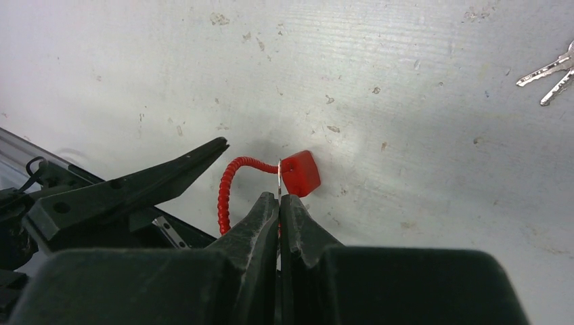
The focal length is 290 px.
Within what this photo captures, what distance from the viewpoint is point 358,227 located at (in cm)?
25.4

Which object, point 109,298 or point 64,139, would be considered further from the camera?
point 64,139

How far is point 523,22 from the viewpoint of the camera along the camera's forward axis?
0.176 m

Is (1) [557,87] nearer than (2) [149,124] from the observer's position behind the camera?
Yes

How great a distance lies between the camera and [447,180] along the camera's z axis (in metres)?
0.214

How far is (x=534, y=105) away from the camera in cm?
18.2

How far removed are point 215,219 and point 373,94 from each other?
212mm

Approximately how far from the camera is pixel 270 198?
0.133 meters

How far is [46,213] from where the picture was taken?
6.12 inches

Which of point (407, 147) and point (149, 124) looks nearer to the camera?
point (407, 147)

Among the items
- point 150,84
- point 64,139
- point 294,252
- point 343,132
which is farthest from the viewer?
point 64,139

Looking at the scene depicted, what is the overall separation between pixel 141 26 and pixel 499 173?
35.9 cm

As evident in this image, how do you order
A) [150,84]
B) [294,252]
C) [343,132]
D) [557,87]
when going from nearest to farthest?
[294,252] < [557,87] < [343,132] < [150,84]

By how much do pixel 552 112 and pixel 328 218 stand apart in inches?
6.79

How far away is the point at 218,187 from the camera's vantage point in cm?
31.5

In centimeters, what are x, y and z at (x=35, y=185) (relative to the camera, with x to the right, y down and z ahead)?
(-41.7, 3.9, 48.6)

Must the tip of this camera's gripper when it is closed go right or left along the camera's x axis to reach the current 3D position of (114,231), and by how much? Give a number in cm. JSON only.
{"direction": "left", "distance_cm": 10.8}

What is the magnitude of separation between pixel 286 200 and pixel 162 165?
0.375 feet

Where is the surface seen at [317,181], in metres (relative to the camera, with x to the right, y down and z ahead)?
(0.027, 0.016, 0.250)

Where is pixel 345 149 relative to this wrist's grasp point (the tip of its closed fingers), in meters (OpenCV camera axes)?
(0.053, -0.028, 0.094)

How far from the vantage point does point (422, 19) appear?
0.653 ft

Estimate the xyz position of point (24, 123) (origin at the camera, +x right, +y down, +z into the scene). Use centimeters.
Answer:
(-42.9, -6.3, 47.6)

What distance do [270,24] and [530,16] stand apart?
0.179m

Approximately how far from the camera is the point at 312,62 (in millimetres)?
240

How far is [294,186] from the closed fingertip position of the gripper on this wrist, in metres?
0.088

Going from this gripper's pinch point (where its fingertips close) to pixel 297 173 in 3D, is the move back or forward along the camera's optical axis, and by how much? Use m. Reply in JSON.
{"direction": "forward", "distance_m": 0.085}

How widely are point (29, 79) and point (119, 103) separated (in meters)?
0.208
